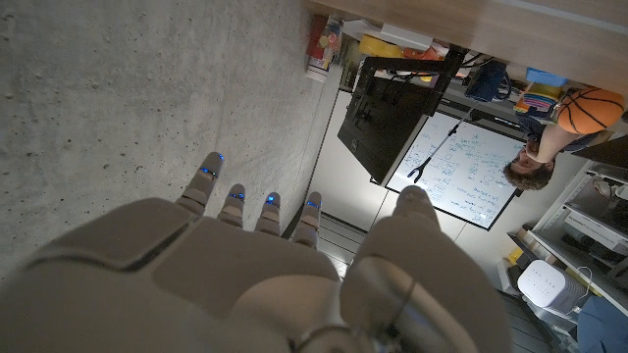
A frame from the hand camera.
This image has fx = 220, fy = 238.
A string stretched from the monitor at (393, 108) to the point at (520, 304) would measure 279.6 cm.
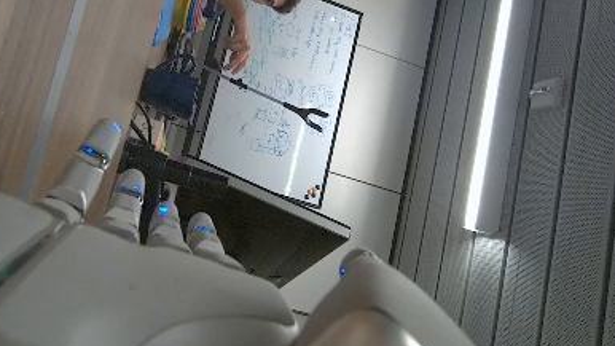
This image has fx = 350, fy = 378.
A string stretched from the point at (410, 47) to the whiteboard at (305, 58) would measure 89.1 cm.
